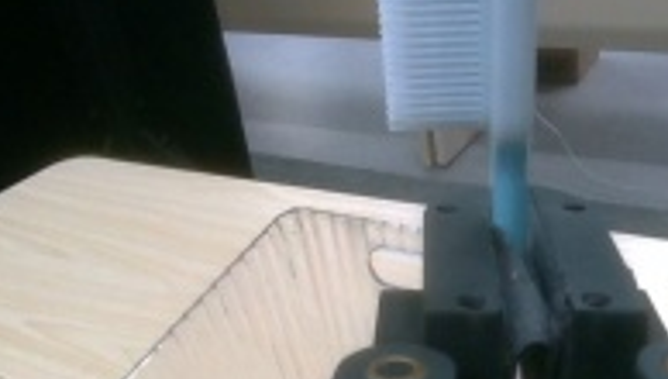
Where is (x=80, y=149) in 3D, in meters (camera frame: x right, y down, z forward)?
(-0.501, -0.079, 1.586)

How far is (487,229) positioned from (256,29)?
6.308 ft

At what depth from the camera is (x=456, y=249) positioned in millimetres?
91

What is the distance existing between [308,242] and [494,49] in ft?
0.479

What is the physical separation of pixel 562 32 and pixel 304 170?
791 millimetres

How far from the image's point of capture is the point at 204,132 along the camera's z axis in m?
1.491

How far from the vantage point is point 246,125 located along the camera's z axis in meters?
2.353

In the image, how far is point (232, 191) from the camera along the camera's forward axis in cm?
51.4

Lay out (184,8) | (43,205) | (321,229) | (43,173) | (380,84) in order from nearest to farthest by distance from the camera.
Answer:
(321,229)
(43,205)
(43,173)
(184,8)
(380,84)

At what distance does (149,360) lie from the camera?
19.4 cm

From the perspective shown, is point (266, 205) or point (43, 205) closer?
point (266, 205)

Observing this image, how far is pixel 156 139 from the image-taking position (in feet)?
5.135

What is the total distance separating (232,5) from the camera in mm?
1961

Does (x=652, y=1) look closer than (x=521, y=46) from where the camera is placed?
No

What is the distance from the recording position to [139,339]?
38.7 cm

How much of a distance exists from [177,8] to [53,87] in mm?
323

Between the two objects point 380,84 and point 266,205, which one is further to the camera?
point 380,84

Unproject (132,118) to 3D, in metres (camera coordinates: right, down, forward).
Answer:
(-0.387, -0.138, 1.533)

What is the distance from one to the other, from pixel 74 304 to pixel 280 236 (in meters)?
0.239

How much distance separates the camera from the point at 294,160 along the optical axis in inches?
82.06

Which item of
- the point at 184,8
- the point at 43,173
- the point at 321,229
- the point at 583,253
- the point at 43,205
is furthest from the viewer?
the point at 184,8

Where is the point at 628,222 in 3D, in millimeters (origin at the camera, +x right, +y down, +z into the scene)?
(616, 68, 1496)

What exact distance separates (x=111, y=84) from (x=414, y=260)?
4.437ft
